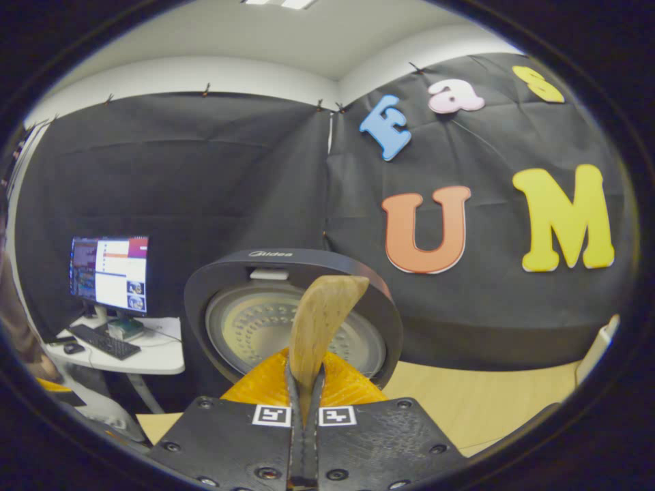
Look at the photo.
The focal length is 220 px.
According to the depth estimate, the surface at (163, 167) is 0.92 m from the camera.
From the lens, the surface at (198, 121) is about 0.95 m away.
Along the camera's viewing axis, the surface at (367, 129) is 1.00 m out.
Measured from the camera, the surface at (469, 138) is 0.58 m away.
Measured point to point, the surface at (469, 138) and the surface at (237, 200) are 1.04 m apart.
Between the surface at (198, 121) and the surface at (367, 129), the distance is 0.94 m.
